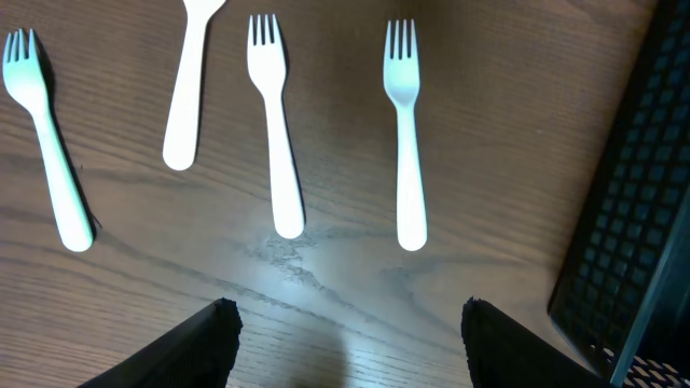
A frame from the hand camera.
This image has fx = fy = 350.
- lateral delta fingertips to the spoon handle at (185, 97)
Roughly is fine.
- Left 11cm
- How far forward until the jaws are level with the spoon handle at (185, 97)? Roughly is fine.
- 18cm
